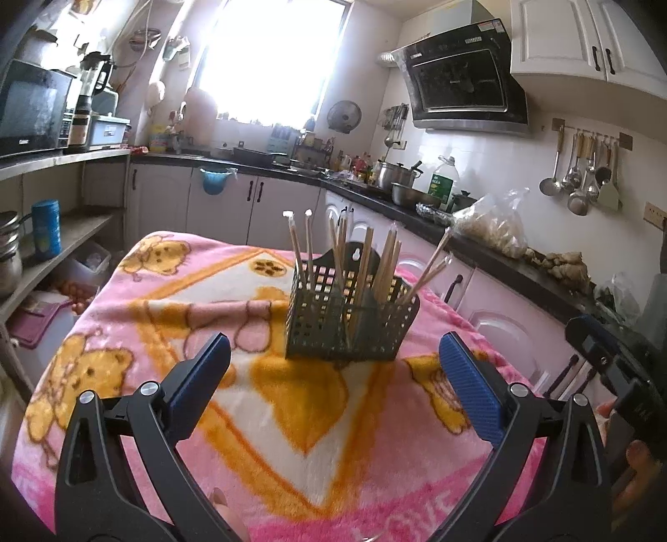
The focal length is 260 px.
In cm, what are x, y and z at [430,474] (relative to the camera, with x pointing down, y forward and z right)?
(23.0, 20.0, 10.8)

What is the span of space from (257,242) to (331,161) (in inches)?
37.06

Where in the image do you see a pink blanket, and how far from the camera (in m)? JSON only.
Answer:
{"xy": [136, 292], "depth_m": 0.350}

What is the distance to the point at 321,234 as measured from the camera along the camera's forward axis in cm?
156.7

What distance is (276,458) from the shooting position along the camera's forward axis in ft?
0.641

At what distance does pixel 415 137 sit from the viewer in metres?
1.625

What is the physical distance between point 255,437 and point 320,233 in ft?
4.667

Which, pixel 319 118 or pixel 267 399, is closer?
pixel 267 399

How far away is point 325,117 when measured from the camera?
75.21 inches

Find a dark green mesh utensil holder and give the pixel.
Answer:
(349, 324)

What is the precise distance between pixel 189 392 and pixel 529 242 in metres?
1.241

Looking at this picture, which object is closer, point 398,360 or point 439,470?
point 439,470

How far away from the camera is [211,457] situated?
0.568ft

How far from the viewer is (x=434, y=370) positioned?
375 millimetres

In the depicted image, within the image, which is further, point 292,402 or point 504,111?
point 504,111

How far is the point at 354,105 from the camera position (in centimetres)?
191.1

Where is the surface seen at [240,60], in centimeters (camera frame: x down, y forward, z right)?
(-171.2, 152.4, -76.9)

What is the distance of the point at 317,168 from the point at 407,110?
0.869 metres

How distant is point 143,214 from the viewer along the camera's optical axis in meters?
1.233
